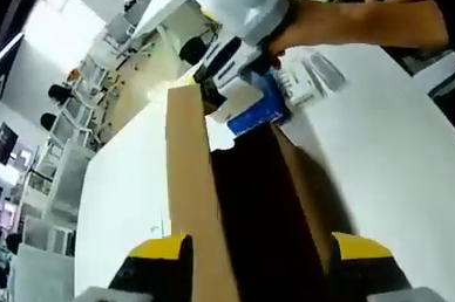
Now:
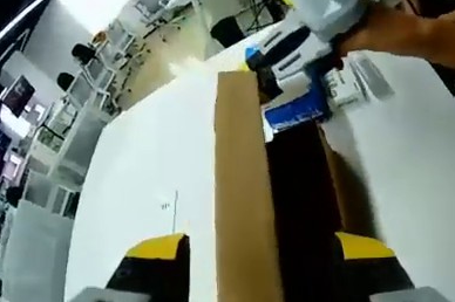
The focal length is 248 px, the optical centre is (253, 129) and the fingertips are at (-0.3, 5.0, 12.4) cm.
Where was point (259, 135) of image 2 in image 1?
[204, 143]
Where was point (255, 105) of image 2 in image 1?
[199, 116]
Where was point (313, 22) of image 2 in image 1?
[239, 31]
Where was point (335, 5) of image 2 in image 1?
[254, 12]
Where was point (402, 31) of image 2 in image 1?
[335, 20]
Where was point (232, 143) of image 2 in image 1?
[179, 155]
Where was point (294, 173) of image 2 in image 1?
[256, 175]
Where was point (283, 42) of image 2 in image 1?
[220, 53]
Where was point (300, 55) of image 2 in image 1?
[234, 62]
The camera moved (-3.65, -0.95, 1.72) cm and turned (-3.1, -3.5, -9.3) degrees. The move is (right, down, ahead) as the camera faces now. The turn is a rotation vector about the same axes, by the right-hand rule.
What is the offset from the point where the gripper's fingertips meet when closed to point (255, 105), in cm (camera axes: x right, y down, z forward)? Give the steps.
Same point in image 1: (199, 116)
Lens distortion: small
Corrected for the turn = (199, 116) rotated by (3.1, 3.5, 9.3) degrees = (218, 95)
Parallax in x = 218 - 255 = -37 px
Pixels from centre = 218 - 253 = -35 px
Depth = (focal length * move right - pixels from centre * move ahead) / parallax = (248 * (-3.65) - (-35) * 1.72) / (-37) = (-905.2 - (-60.2)) / (-37) = -845 / (-37) = 22.8 cm
Right of the camera = (x - centre x) * depth / focal length = (255 - 253) * 22.8 / 248 = 0.2 cm
Down from the camera = (y - centre y) * depth / focal length = (105 - 129) * 22.8 / 248 = -2.2 cm
Offset = (right, down, depth) - fingertips = (0.2, -2.2, 22.8) - (-0.3, 5.0, 12.4) = (0.5, -7.2, 10.4) cm
Between the fingers? no
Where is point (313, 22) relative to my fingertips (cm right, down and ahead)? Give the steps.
Same point in image 1: (239, 31)
Lens distortion: too large to triangulate
Estimated depth ~ 19.6 cm
Right of the camera ~ 5.2 cm
Down from the camera ~ -9.2 cm
Offset = (right, down, depth) - fingertips = (5.2, -9.2, 19.6) - (-0.3, 5.0, 12.4) = (5.5, -14.2, 7.2) cm
Between the fingers? no
